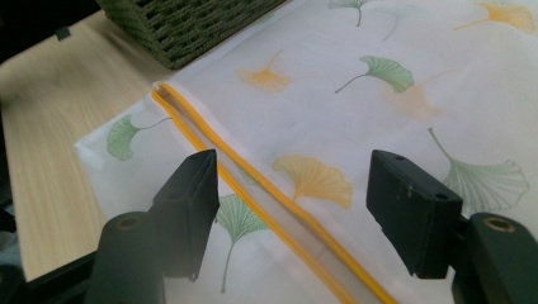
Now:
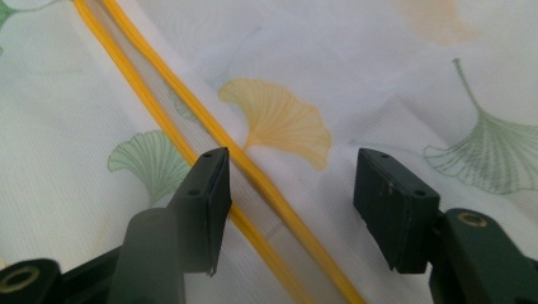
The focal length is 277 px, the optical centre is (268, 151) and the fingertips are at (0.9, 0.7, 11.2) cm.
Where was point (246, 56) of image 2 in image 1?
[286, 141]
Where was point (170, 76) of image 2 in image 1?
[238, 159]
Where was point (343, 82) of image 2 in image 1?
[355, 152]
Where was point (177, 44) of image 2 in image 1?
[238, 138]
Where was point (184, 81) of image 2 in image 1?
[247, 161]
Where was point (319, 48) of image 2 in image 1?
[335, 131]
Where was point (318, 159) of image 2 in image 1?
[345, 202]
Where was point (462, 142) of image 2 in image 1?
[444, 181]
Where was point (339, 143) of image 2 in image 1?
[358, 191]
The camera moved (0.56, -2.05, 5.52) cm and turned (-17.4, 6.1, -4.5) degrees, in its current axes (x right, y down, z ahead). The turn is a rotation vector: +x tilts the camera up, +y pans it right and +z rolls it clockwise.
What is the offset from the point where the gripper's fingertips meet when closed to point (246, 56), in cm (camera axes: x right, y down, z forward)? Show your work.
Match in image 1: (286, 141)
Lens distortion: small, but the parallax is too slight for a reliable depth
Estimated depth ≈ 14.4 cm
Right of the camera = (x - centre x) * depth / focal length = (246 - 268) * 14.4 / 277 = -1.1 cm
Down from the camera = (y - centre y) * depth / focal length = (56 - 151) * 14.4 / 277 = -4.9 cm
Offset = (right, down, depth) - fingertips = (-1.1, -4.9, 14.4) - (0.9, 0.7, 11.2) = (-2.0, -5.6, 3.2) cm
Is that point where the fingertips would close? no
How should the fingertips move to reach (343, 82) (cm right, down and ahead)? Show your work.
Match in image 1: (355, 152)
Lens distortion: small
Corrected for the turn = (355, 152) rotated by (17.4, -6.1, 4.5) degrees = (329, 72)
Parallax in x = 329 - 343 = -14 px
Pixels from centre = 329 - 268 = 61 px
Depth = (focal length * move right - pixels from centre * move ahead) / parallax = (277 * 0.56 - 61 * 5.52) / (-14) = (155.12 - 336.72) / (-14) = -181.6 / (-14) = 13.0 cm
Right of the camera = (x - centre x) * depth / focal length = (343 - 268) * 13.0 / 277 = 3.5 cm
Down from the camera = (y - centre y) * depth / focal length = (82 - 151) * 13.0 / 277 = -3.2 cm
Offset = (right, down, depth) - fingertips = (3.5, -3.2, 13.0) - (0.9, 0.7, 11.2) = (2.6, -3.9, 1.8) cm
Is that point where the fingertips would close? no
